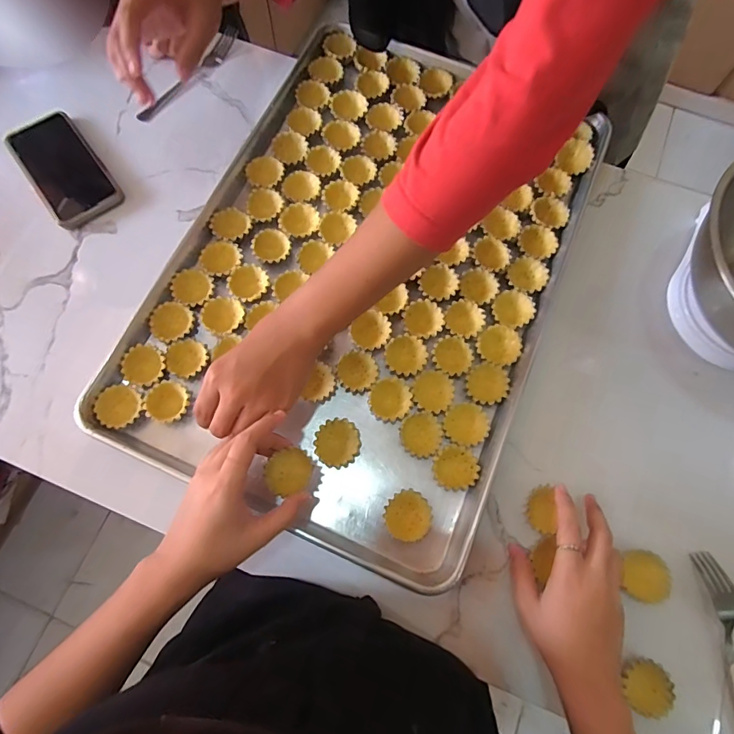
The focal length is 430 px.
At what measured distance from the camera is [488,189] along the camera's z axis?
29.8cm

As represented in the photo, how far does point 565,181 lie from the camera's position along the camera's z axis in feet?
1.69

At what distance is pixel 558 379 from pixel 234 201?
0.43 m

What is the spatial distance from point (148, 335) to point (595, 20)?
0.45 meters

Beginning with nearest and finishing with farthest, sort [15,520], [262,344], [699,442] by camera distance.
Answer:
1. [262,344]
2. [699,442]
3. [15,520]

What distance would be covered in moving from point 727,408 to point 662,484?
4.25 inches

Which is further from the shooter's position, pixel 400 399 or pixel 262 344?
pixel 400 399

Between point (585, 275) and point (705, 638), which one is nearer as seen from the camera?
point (705, 638)

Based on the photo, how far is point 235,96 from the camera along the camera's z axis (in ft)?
1.82

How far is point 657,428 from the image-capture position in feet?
1.52

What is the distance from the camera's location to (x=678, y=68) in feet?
4.68

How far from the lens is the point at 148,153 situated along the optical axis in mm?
525

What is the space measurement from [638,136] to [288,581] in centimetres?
76.4

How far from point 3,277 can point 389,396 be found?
0.46 metres

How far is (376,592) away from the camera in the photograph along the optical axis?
15.34 inches

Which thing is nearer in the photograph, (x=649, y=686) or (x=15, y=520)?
(x=649, y=686)

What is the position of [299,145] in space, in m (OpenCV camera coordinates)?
(-0.082, -0.270, 0.520)

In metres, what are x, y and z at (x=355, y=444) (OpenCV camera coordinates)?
(-0.011, 0.078, 0.425)

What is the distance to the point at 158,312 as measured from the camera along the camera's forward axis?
458 millimetres

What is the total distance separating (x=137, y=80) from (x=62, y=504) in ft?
3.81

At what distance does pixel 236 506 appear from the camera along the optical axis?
0.32 metres

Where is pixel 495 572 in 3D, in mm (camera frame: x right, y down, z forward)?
(123, 197, 405)

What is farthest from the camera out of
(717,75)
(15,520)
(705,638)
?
(717,75)
